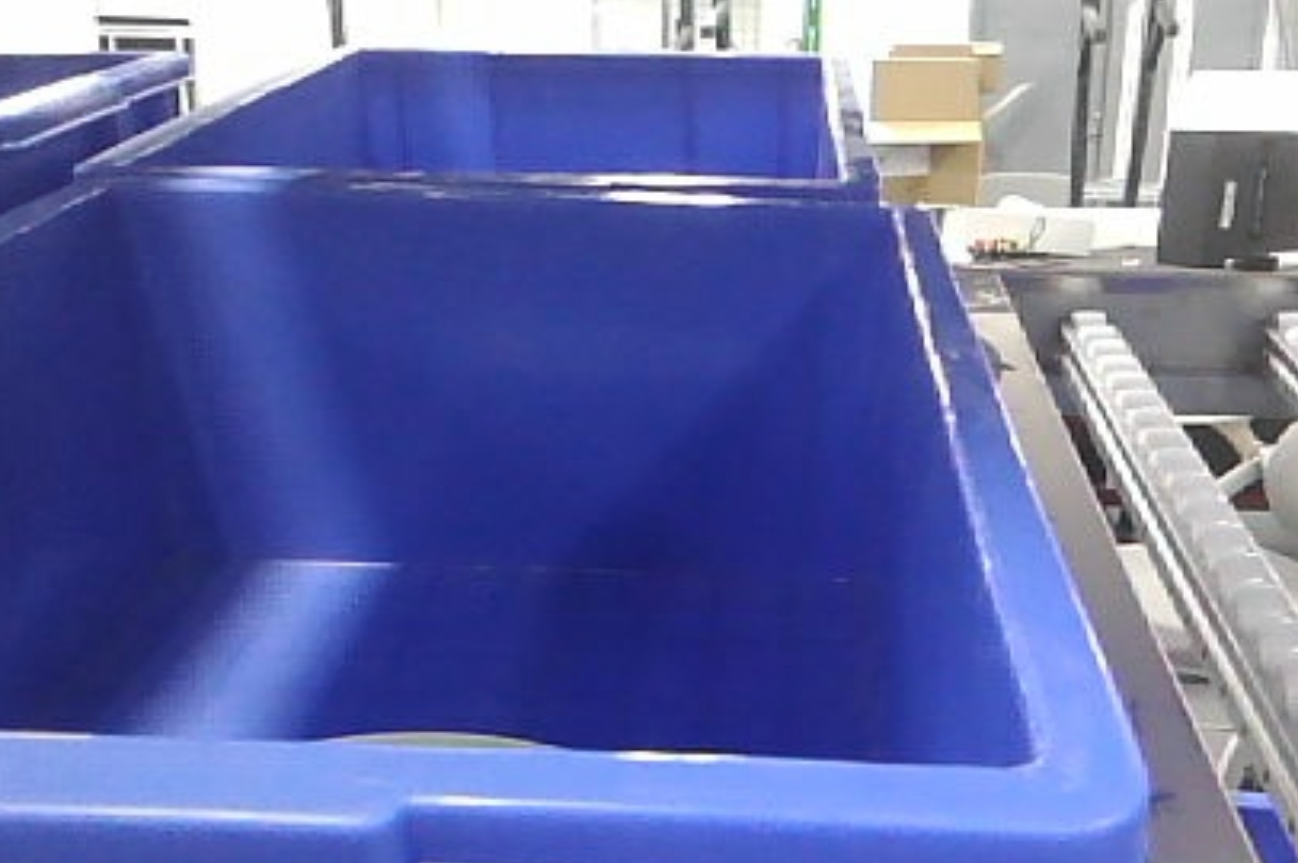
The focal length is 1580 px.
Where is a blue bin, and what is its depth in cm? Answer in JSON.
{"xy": [663, 123], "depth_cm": 110.8}
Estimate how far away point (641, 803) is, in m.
0.246
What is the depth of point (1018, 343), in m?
1.043
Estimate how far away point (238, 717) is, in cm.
60.3
